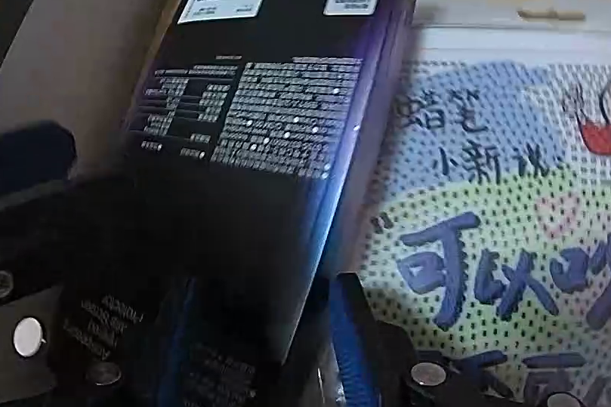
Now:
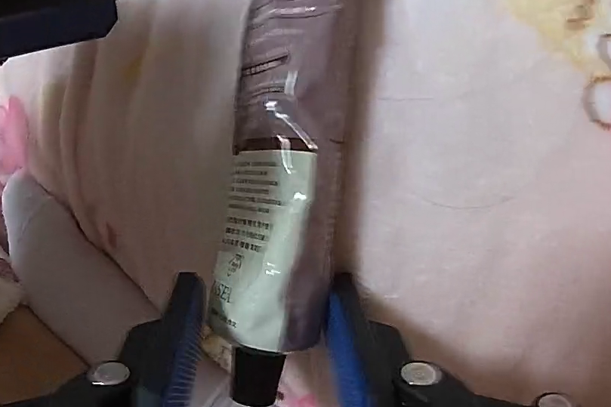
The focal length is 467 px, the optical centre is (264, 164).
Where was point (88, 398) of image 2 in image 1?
on the gripper
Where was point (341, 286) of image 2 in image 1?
on the gripper
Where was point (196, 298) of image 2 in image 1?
on the gripper
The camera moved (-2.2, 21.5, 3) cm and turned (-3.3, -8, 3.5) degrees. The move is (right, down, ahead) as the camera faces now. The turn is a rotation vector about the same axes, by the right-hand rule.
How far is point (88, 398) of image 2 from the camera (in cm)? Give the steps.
Match in image 1: it moves with the camera, so can't triangulate
Depth by eye ≈ 6.4 cm
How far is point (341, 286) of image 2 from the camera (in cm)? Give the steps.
Match in image 1: it moves with the camera, so can't triangulate
Depth by eye ≈ 10.8 cm
